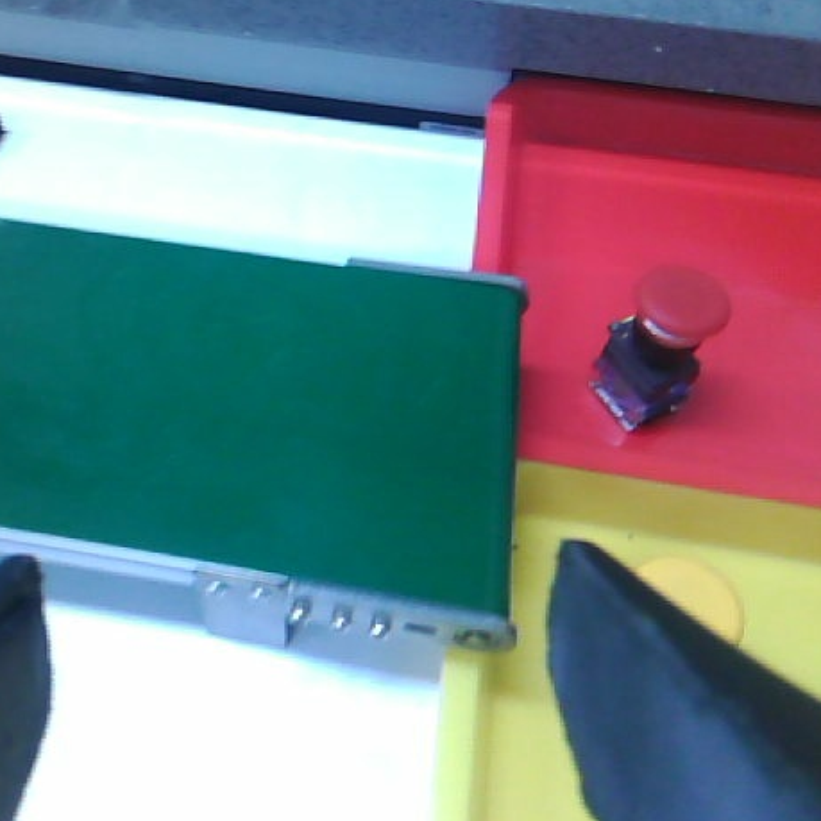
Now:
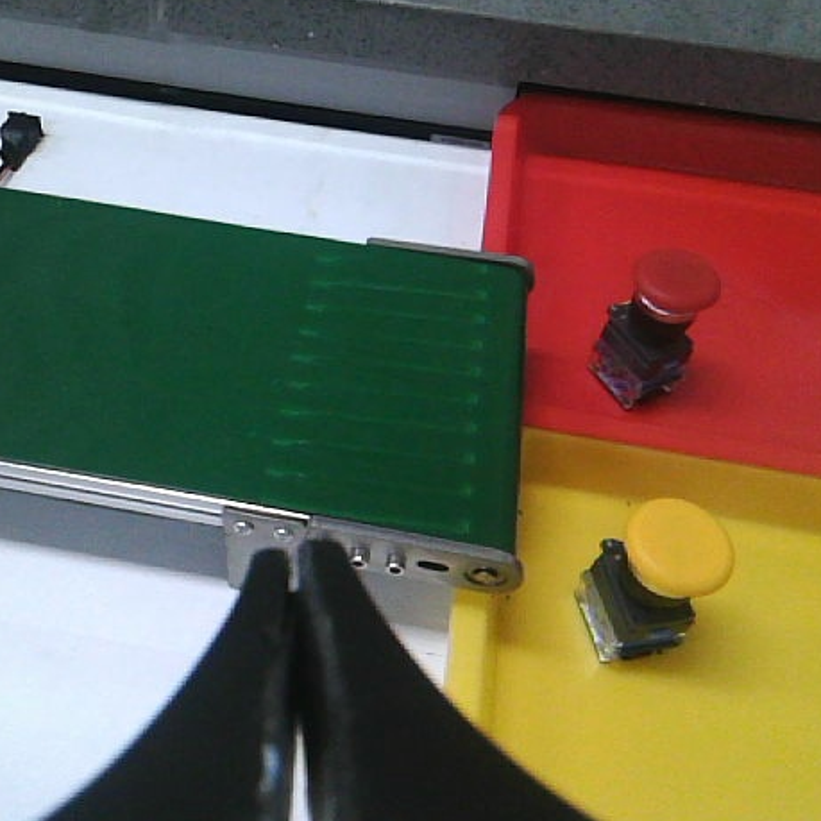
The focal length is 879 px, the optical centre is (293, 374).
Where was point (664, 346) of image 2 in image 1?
[669, 368]
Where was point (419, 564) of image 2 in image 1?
[406, 626]
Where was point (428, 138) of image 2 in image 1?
[416, 126]
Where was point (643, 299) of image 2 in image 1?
[646, 322]
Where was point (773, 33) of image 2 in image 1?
[788, 12]
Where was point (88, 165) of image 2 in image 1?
[52, 166]
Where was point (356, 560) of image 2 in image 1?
[339, 623]
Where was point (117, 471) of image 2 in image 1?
[82, 530]
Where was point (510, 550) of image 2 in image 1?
[504, 610]
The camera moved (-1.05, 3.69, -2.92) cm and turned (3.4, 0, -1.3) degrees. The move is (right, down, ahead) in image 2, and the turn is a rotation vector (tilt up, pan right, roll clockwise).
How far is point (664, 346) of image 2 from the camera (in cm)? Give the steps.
Same point in image 1: (669, 368)
Lens distortion: small
With the camera's turn undone = (669, 368) rotated by (-3.4, 0, 1.3) degrees = (669, 429)
Shift in y = 429 - 346 = 83 px
Pixels from centre = 429 - 374 = 55 px
Depth = (focal length × move down - pixels from centre × move ahead) / shift = (879 × 3.69 - 55 × (-2.92)) / 83 = (3243.51 - (-160.6)) / 83 = 3404.11 / 83 = 41.0 cm
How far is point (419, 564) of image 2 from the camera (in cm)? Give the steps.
Same point in image 1: (406, 626)
Lens distortion: small
With the camera's turn undone = (406, 626) rotated by (-3.4, 0, 1.3) degrees = (402, 686)
Shift in y = 686 - 564 = 122 px
Pixels from centre = 686 - 374 = 312 px
Depth = (focal length × move down - pixels from centre × move ahead) / shift = (879 × 3.69 - 312 × (-2.92)) / 122 = (3243.51 - (-911.04)) / 122 = 4154.55 / 122 = 34.1 cm
